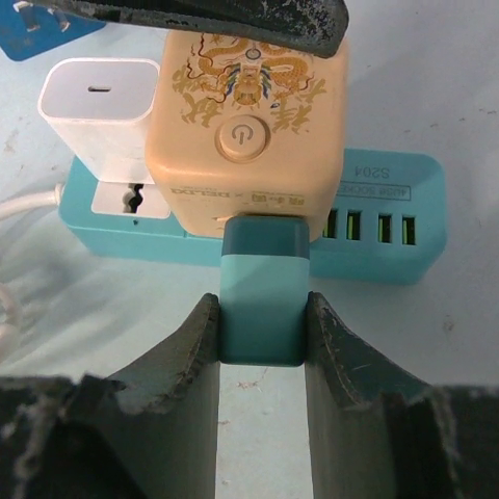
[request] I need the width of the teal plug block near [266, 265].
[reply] Something like 26 mm.
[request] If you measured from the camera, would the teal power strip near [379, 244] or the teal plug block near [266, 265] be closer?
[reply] Going with the teal plug block.
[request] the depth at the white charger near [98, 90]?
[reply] Maybe 154 mm.
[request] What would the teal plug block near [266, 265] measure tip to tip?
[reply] I make the teal plug block near [266, 265] about 43 mm.
